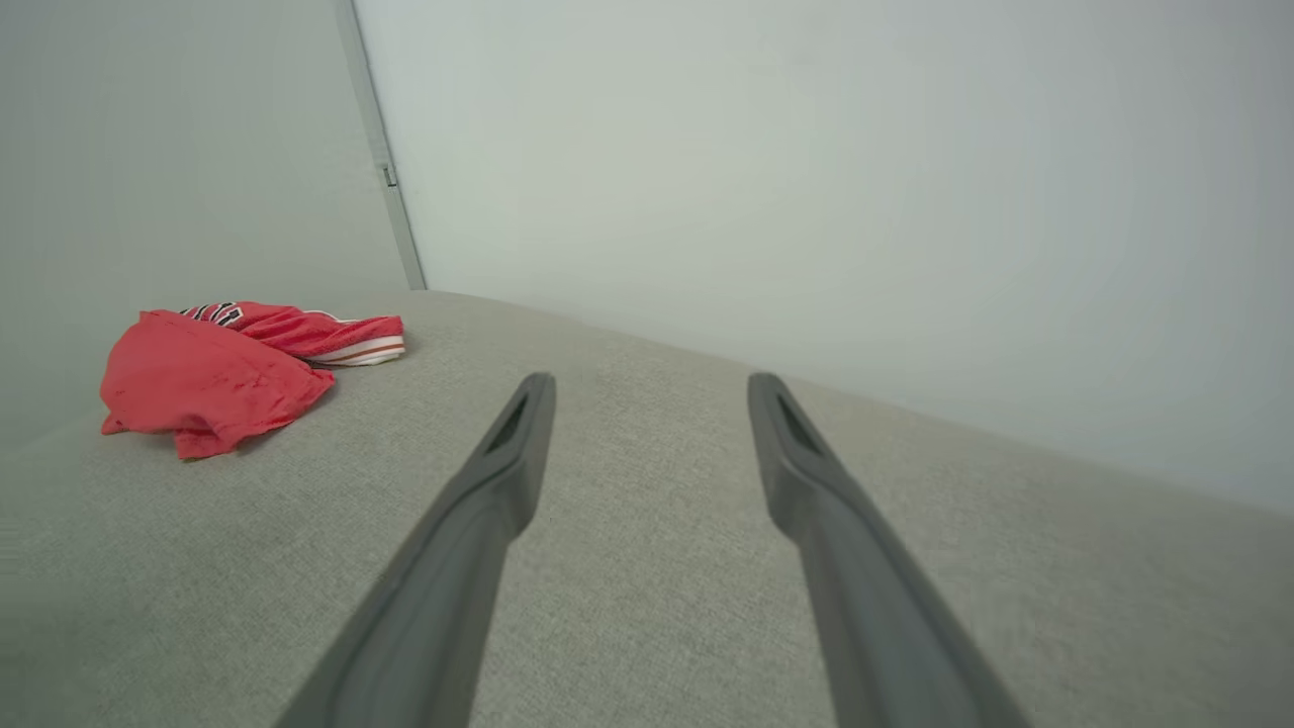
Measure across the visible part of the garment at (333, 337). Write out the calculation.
Physical size ≈ 15.6 cm
Endpoints: (219, 325), (403, 345)
Size in the image = √((403 - 219)² + (345 - 325)²) = 185 px
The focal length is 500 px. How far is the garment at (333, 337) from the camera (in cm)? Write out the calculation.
Distance = focal length × physical size / size in the image = 500 × 15.6 / 185 = 42.2 cm
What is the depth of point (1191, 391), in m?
0.406
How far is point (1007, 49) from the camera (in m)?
0.380
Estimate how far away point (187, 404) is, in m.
0.332
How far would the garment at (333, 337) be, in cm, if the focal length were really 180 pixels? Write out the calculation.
Distance = focal length × physical size / size in the image = 180 × 15.6 / 185 = 15.2 cm
